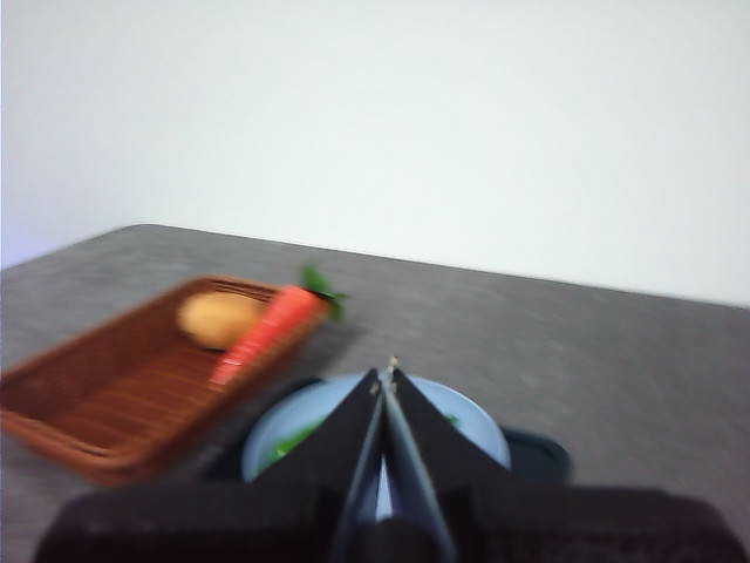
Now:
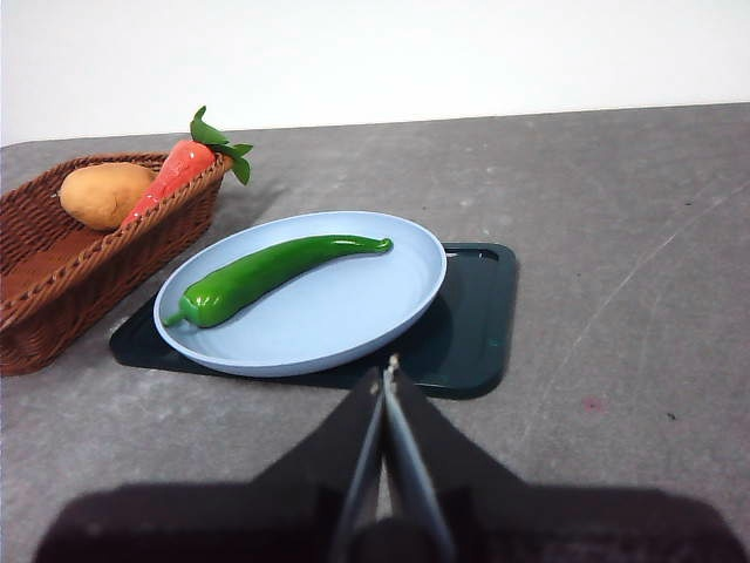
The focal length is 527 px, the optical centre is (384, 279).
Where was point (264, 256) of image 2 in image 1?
hidden
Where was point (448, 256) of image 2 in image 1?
[509, 444]
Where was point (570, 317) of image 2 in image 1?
hidden
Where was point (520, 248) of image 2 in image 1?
[577, 448]
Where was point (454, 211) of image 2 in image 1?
[519, 391]
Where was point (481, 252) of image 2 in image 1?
[539, 449]
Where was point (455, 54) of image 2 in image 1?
[539, 224]
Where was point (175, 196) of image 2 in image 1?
[279, 342]
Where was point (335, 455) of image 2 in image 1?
on the gripper
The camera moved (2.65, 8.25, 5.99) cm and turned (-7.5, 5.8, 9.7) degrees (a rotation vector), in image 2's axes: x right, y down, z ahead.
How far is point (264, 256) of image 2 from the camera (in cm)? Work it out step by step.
Same point in image 1: hidden, so can't triangulate
Estimated depth ≈ 38.6 cm
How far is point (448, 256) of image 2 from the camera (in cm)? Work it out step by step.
Same point in image 1: (509, 444)
Lens distortion: small
With the camera's turn undone = (509, 444) rotated by (7.5, -5.8, -9.7) degrees = (470, 351)
Shift in y = 351 − 256 = 95 px
Pixels from centre = 351 − 279 = 72 px
Depth = (focal length × move down − pixels from centre × move ahead) / shift = (527 × 8.25 − 72 × 5.99) / 95 = (4347.75 − 431.28) / 95 = 3916.47 / 95 = 41.2 cm
